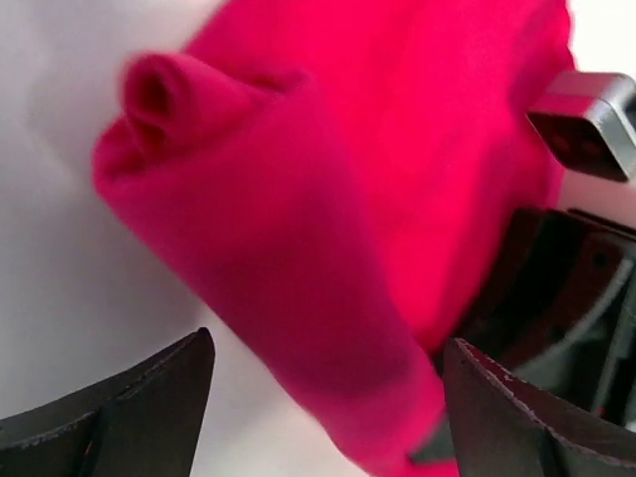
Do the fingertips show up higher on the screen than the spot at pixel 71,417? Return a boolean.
True
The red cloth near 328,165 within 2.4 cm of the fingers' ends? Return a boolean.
False
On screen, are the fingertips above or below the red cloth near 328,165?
Below
